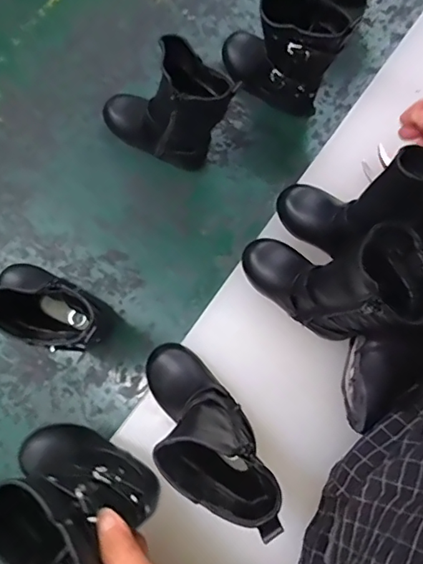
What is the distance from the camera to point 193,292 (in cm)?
57.8

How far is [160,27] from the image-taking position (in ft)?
2.15

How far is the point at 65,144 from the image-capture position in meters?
0.62

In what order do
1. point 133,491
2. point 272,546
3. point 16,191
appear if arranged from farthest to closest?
point 16,191 → point 272,546 → point 133,491

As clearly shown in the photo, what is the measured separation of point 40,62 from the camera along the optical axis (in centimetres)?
64.0

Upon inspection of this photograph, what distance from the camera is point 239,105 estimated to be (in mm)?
644

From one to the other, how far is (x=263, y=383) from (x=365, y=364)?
105mm

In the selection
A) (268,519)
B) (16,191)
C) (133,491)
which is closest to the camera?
(268,519)

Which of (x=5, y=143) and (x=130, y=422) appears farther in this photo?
(x=5, y=143)

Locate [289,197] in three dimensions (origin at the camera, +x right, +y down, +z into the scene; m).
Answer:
(0.083, -0.091, 0.529)

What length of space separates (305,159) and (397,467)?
41.7 centimetres

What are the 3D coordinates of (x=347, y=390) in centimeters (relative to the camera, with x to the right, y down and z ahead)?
(13.3, 10.6, 49.2)

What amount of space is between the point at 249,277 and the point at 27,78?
395mm

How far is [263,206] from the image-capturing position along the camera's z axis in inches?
24.04

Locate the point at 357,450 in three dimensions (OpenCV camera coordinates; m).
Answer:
(0.121, 0.140, 0.418)

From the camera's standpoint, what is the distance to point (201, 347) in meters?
0.53

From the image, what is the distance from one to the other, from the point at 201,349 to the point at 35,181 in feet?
0.95

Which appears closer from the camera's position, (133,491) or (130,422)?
(133,491)

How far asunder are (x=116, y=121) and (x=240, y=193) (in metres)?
0.17

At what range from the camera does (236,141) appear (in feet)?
2.09

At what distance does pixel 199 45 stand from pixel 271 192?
23.1 cm

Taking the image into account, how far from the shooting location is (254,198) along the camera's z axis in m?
0.61

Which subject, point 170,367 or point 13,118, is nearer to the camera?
point 170,367
